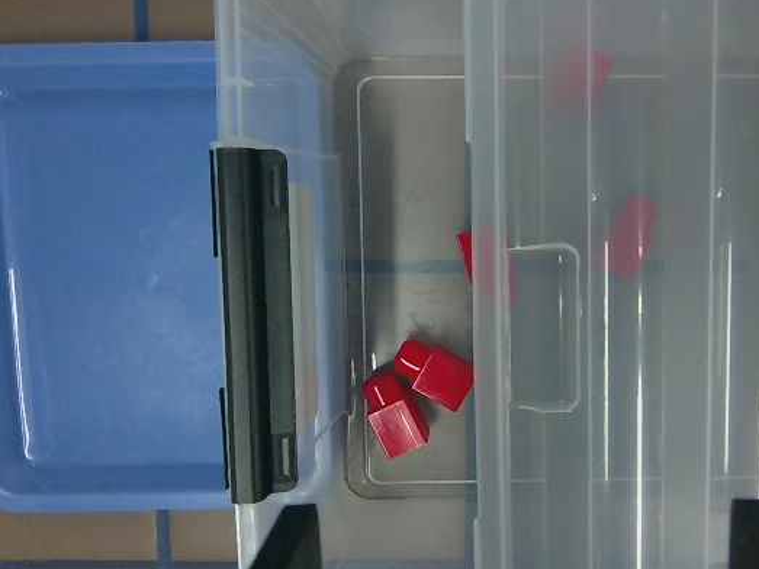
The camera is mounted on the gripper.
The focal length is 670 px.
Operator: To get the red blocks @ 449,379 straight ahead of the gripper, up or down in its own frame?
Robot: Down.
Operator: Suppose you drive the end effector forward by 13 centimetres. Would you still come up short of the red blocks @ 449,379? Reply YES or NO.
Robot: YES.
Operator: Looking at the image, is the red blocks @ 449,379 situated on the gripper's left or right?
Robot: Left.
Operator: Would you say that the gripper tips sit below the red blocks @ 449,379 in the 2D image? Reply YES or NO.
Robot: YES.
